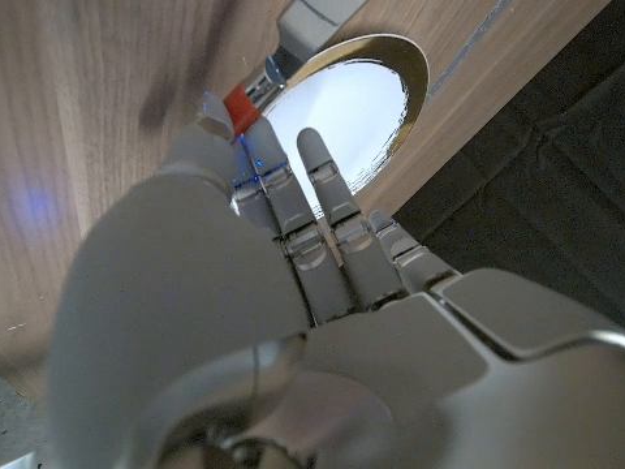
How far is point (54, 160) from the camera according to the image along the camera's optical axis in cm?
17.7

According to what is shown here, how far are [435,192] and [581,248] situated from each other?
253 mm

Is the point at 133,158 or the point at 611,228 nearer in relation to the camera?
the point at 133,158

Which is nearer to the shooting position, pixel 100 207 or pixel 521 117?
pixel 100 207

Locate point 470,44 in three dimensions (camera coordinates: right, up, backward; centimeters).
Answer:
(16.7, 18.5, -32.0)

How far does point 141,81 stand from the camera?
0.169 metres

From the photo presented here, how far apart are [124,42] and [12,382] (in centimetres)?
48.3

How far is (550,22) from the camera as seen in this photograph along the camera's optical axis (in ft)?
1.238

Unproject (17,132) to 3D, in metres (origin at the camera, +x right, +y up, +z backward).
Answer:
(-0.162, 0.052, -0.154)

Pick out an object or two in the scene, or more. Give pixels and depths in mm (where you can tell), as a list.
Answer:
- red handle (240, 107)
- white plate (392, 65): 269 mm

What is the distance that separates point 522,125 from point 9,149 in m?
0.646

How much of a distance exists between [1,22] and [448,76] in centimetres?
37.9

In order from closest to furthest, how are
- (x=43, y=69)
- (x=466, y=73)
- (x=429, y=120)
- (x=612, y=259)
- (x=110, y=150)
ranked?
(x=43, y=69) → (x=110, y=150) → (x=466, y=73) → (x=429, y=120) → (x=612, y=259)

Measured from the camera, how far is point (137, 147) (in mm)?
201

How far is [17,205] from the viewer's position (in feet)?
0.612

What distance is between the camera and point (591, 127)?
0.451 m

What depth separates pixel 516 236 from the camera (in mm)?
552

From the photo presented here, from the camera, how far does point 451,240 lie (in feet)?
2.116
